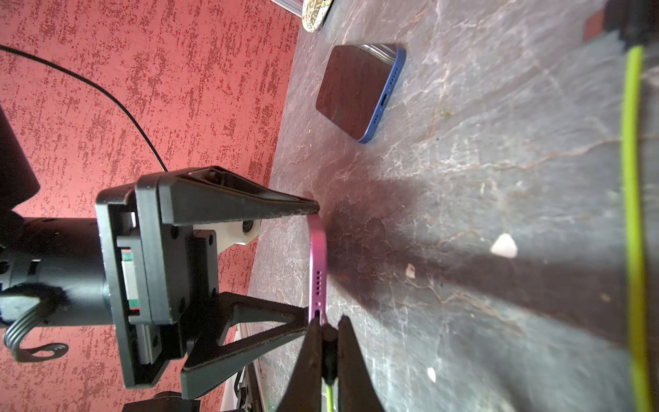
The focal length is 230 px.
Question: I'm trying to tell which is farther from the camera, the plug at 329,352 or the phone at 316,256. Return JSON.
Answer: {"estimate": "phone"}

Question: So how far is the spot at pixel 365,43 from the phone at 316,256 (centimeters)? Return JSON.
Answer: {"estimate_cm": 21.6}

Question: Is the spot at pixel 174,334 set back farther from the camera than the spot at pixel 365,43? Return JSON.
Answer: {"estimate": false}

